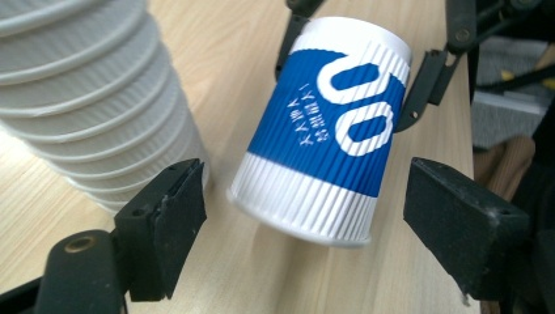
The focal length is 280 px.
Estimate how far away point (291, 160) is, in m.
0.113
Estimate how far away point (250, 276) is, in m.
0.168
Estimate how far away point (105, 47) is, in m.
0.098
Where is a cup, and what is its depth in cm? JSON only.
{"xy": [306, 181], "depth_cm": 11.1}
